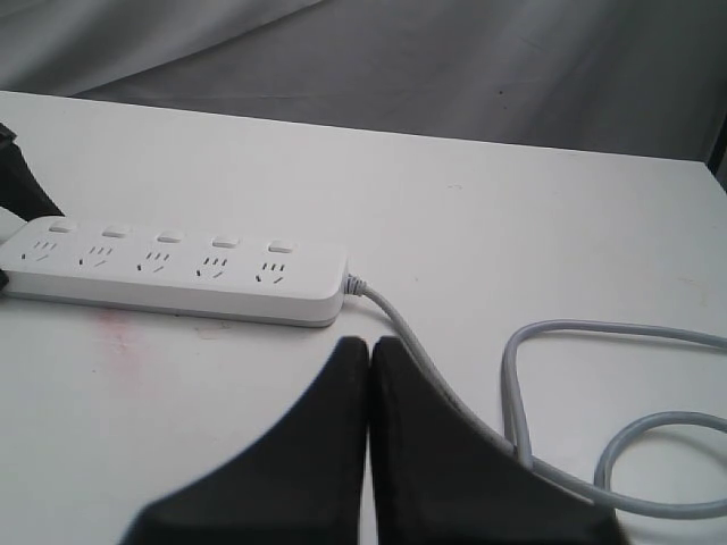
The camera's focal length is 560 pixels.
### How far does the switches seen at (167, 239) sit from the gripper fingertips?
34.3 centimetres

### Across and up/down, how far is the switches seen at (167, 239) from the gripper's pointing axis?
left 14.6 centimetres / down 6.7 centimetres

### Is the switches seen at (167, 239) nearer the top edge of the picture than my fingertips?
yes

